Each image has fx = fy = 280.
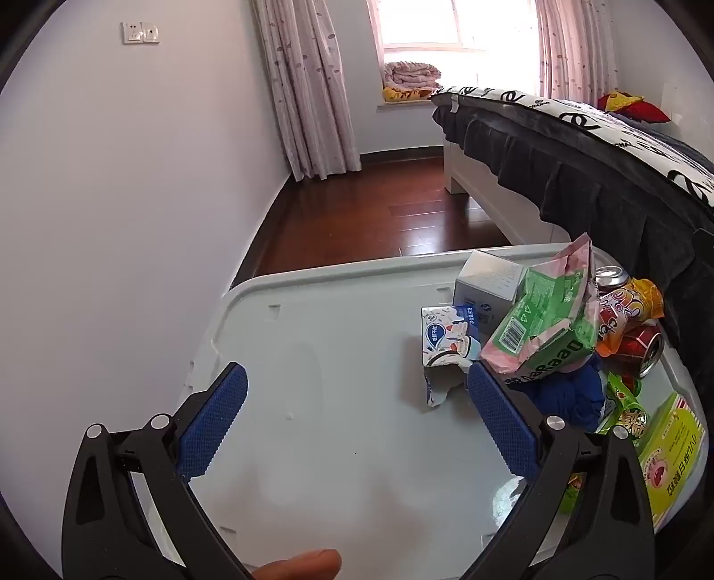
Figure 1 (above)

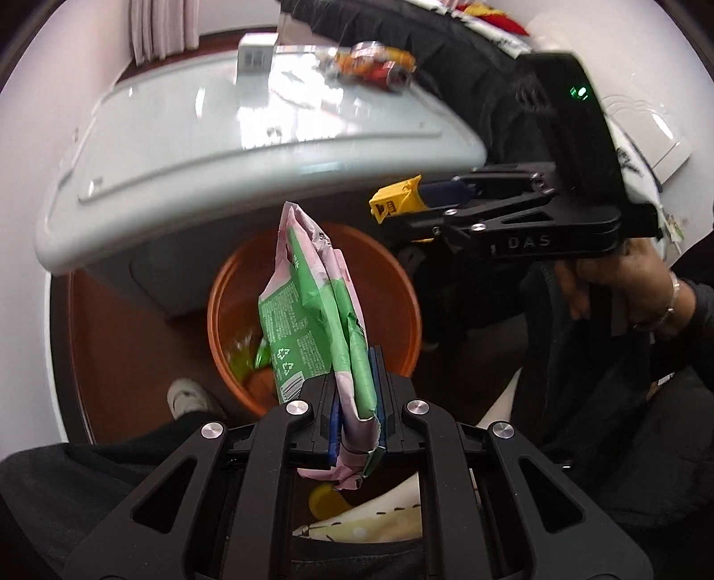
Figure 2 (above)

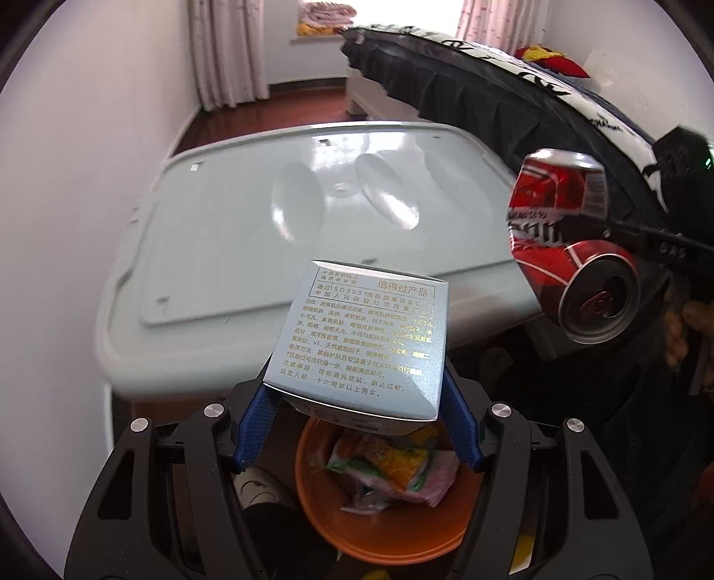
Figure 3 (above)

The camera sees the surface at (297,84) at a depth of 1626 millimeters.
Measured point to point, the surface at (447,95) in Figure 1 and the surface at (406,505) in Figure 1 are 1315 millimeters apart.
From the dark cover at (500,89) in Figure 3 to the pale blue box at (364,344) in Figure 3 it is 592 millimeters.
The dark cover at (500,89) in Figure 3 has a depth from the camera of 392 millimeters.
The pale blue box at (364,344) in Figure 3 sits 104 millimeters from the camera.
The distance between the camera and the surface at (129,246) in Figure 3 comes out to 272 millimeters.
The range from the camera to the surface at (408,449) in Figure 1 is 207 millimeters.
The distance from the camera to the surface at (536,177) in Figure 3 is 156 millimeters.
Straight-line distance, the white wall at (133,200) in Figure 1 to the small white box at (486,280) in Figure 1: 707 millimeters.
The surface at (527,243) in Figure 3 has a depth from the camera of 170 millimeters.
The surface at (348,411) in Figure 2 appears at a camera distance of 85 millimeters.
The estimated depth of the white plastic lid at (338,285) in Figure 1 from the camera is 380 millimeters.
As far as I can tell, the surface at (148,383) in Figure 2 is 444 millimeters from the camera.
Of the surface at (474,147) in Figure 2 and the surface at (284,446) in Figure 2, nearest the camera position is the surface at (284,446) in Figure 2.
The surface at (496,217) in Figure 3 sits 341 millimeters from the camera.
